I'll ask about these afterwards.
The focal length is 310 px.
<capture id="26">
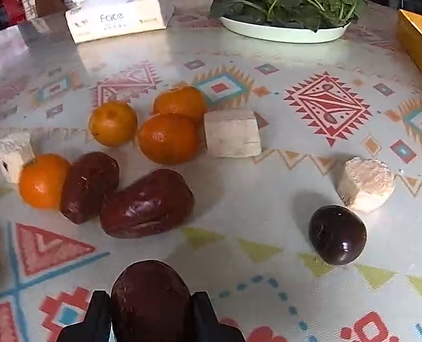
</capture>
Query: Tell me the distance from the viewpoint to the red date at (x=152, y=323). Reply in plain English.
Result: The red date at (x=152, y=323) sits about 9.4 centimeters away.
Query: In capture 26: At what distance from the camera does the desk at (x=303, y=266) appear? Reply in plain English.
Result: Estimated at 13.9 centimeters.
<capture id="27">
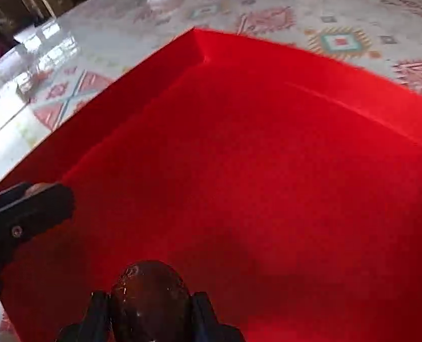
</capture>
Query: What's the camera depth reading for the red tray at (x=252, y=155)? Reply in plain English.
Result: 18.3 centimeters or so.
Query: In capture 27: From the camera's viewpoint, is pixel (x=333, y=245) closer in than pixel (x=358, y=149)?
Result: Yes.
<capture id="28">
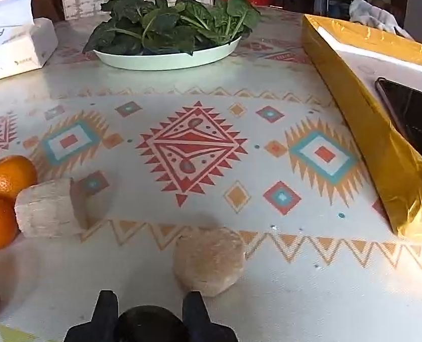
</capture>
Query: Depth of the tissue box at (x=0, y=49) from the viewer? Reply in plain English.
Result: Maybe 29.9 centimeters.
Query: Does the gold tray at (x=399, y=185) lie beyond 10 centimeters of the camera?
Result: Yes.
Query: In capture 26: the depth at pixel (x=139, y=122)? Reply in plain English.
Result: It's about 23.4 centimeters away.
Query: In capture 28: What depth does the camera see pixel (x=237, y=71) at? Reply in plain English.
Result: It's roughly 30.2 centimeters from the lens.
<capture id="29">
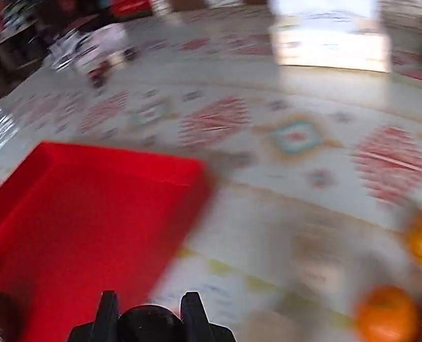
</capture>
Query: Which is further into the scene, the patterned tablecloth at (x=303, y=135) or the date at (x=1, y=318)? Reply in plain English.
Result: The patterned tablecloth, by depth.
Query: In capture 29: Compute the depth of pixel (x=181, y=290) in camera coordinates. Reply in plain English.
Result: I'd estimate 19.8 centimeters.
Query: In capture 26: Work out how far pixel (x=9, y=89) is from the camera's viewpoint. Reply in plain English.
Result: Roughly 33.7 centimeters from the viewpoint.
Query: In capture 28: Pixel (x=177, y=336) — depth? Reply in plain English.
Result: Roughly 9.5 centimeters.
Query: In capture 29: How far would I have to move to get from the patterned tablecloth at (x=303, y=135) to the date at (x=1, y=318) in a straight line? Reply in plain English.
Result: roughly 30.6 centimeters
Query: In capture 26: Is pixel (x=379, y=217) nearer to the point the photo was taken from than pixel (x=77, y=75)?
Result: Yes.
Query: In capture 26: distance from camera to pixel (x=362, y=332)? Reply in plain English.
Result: Roughly 11.2 centimeters from the viewpoint.
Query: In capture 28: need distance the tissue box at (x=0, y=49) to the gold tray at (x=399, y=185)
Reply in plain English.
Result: Estimated: 41.8 centimeters.
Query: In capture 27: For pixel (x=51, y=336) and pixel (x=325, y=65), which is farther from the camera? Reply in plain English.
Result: My answer is pixel (x=325, y=65).
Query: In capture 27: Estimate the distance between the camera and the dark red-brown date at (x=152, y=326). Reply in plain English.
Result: 9.3 centimeters from the camera.
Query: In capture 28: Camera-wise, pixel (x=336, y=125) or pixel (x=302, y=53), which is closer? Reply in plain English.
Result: Pixel (x=336, y=125) is nearer.
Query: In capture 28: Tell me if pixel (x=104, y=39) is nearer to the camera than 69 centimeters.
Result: Yes.
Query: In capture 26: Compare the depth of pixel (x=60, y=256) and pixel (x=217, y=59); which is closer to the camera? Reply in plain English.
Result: Pixel (x=60, y=256) is closer.
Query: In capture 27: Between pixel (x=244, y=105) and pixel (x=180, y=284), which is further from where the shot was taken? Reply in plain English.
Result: Pixel (x=244, y=105) is the more distant one.
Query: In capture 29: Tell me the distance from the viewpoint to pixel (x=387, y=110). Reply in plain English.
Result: 28.2 centimeters.
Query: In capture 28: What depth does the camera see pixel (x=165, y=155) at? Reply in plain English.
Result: Approximately 20.1 centimeters.
